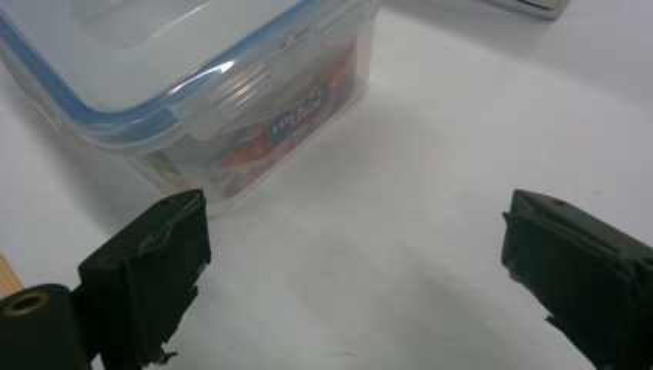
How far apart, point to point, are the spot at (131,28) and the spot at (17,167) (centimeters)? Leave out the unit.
10.9
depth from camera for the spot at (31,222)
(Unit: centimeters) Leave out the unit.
15.1
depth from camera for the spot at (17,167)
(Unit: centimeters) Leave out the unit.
16.6
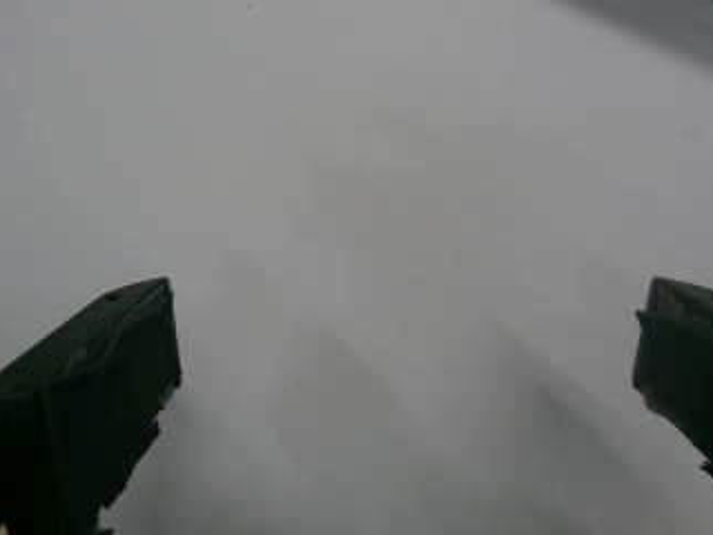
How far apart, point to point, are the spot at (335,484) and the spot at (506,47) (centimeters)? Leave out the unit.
15.5
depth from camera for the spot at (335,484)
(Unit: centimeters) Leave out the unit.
11.3
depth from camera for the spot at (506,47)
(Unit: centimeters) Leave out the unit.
17.4
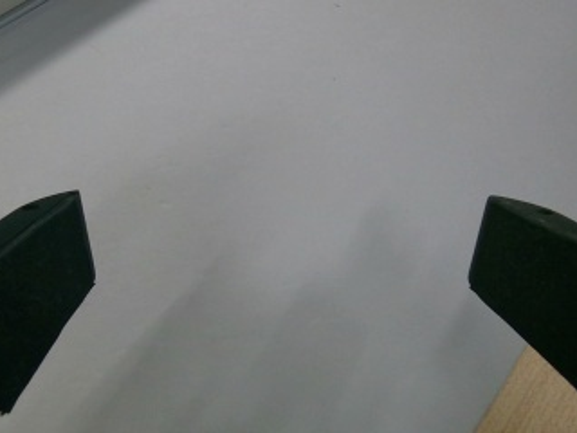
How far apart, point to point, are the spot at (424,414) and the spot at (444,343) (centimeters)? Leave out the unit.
2.2
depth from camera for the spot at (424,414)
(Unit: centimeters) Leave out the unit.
11.7
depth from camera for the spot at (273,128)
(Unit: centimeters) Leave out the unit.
16.4
